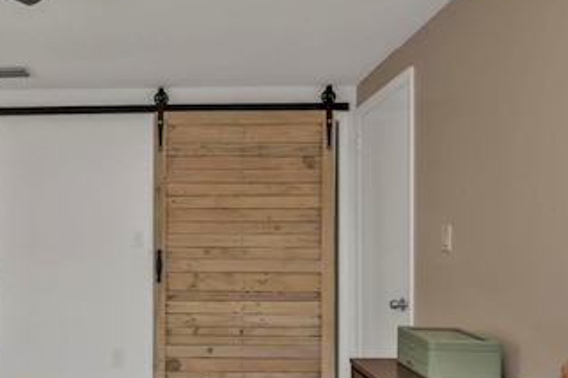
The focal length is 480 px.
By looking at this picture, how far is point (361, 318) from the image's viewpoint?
3.45 m

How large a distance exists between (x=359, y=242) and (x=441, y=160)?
1213 millimetres

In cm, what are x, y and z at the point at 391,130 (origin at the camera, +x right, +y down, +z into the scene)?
(60, -33, 321)

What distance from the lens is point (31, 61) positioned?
2.76 metres

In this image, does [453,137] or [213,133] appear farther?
[213,133]

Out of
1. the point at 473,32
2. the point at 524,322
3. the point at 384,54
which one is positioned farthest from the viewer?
the point at 384,54

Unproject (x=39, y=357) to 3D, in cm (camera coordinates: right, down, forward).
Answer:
(-174, 121, 309)

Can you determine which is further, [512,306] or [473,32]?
[473,32]

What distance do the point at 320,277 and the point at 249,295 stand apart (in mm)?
506

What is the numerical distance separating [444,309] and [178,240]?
1745mm

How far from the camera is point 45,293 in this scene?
3.15 meters

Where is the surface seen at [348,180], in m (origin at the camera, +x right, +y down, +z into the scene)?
(0.41, -0.04, 3.61)

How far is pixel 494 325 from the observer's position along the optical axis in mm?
1996

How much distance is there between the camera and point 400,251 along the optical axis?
2997mm

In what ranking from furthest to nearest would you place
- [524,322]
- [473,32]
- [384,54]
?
[384,54] → [473,32] → [524,322]

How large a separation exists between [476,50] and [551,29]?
1.34ft

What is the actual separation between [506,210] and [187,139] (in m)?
2.08

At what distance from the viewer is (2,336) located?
305 centimetres

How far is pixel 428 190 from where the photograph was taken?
2.53 meters

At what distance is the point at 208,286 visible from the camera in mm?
3314

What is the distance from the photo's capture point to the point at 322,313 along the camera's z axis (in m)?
3.43

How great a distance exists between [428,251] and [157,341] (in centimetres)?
186
